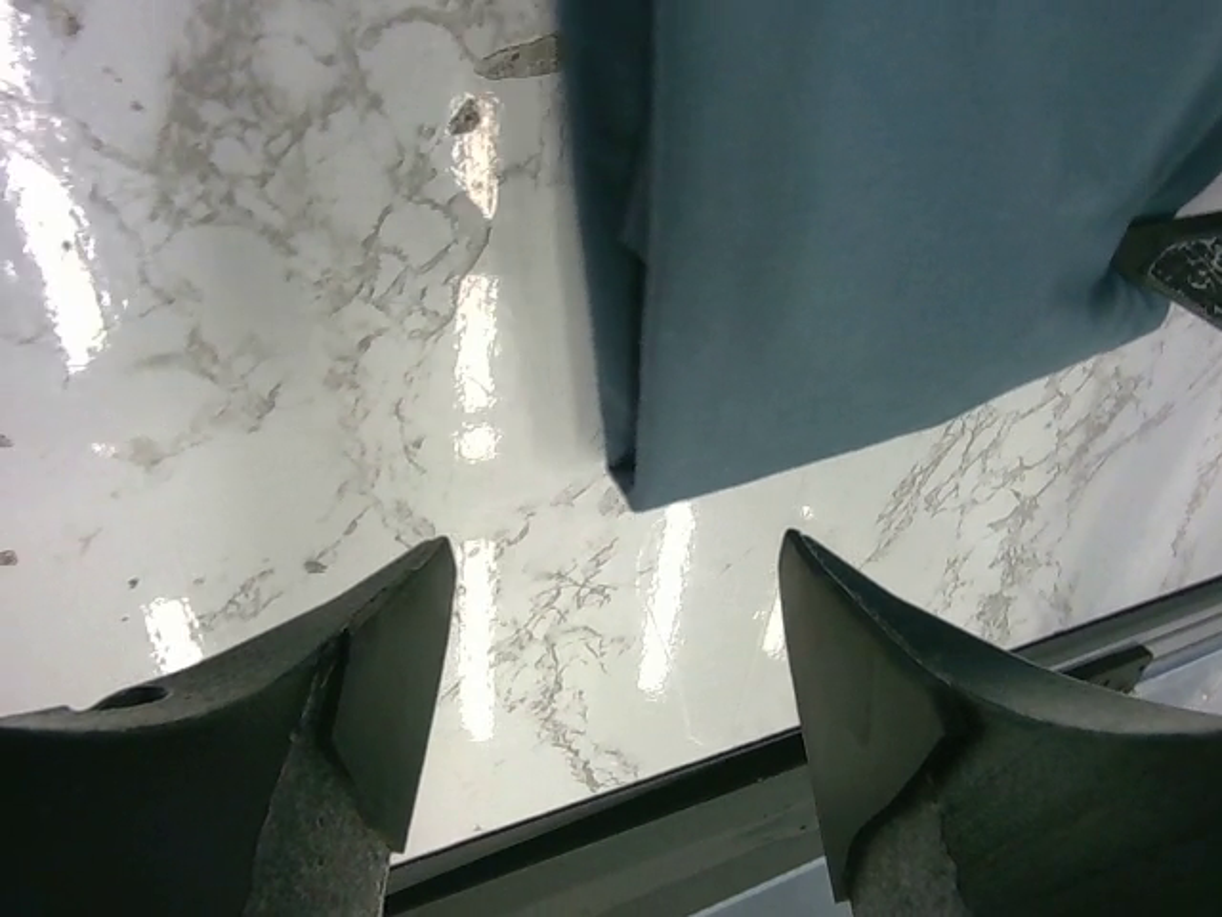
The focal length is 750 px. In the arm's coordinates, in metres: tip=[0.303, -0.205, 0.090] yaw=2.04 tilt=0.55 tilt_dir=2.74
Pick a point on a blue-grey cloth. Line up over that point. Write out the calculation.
Blue-grey cloth: pixel (860, 211)
Going straight down, the gripper lands at: (497, 398)
Offset right in the image ~ 0.103 m
Offset up in the image ~ 0.045 m
Image right, in the arm's axes = (cos(yaw), sin(yaw)) = (cos(2.04), sin(2.04)) = (-0.452, 0.892)
Image up, in the arm's axes = (-sin(yaw), cos(yaw)) = (-0.892, -0.452)
Move = offset right * image right + offset up * image up = 0.103 * (-0.452, 0.892) + 0.045 * (-0.892, -0.452) = (-0.087, 0.072) m
Target = tip + move = (0.303, -0.205) + (-0.087, 0.072) = (0.216, -0.133) m
Distance to move = sqrt((-0.087)**2 + 0.072**2) = 0.113 m
Lined up already (within 0.02 m)? 0.113 >= 0.02, so no
